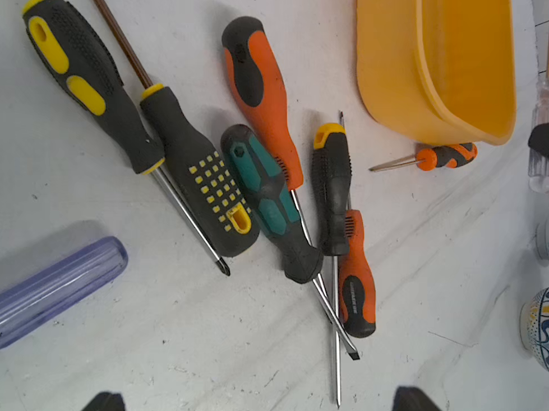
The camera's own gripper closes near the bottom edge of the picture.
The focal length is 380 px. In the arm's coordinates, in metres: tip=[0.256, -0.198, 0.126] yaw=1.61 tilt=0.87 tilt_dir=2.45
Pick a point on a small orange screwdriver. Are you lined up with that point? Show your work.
Small orange screwdriver: pixel (447, 155)
Spot straight below the gripper: (102, 327)
Error right in the image ≈ 0.307 m
Error up in the image ≈ 0.113 m
Image right, in the arm's axes = (cos(yaw), sin(yaw)) = (cos(1.61), sin(1.61)) = (-0.039, 0.999)
Image up, in the arm's axes = (-sin(yaw), cos(yaw)) = (-0.999, -0.039)
Move = error right × image right + error up × image up = 0.307 × (-0.039, 0.999) + 0.113 × (-0.999, -0.039) = (-0.125, 0.302) m
New position = tip + move = (0.256, -0.198) + (-0.125, 0.302) = (0.131, 0.104) m
Length of the move = √((-0.125)² + 0.302²) = 0.327 m
Lined up (within 0.02 m)? 0.327 ≥ 0.02, so no
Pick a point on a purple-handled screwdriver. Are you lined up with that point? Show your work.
Purple-handled screwdriver: pixel (18, 306)
Spot straight below the gripper: (102, 327)
Error right in the image ≈ -0.037 m
Error up in the image ≈ 0.014 m
Image right, in the arm's axes = (cos(yaw), sin(yaw)) = (cos(1.61), sin(1.61)) = (-0.039, 0.999)
Image up, in the arm's axes = (-sin(yaw), cos(yaw)) = (-0.999, -0.039)
Move = error right × image right + error up × image up = -0.037 × (-0.039, 0.999) + 0.014 × (-0.999, -0.039) = (-0.013, -0.038) m
New position = tip + move = (0.256, -0.198) + (-0.013, -0.038) = (0.243, -0.236) m
Length of the move = √((-0.013)² + (-0.038)²) = 0.040 m
Lined up (within 0.02 m)? 0.040 ≥ 0.02, so no
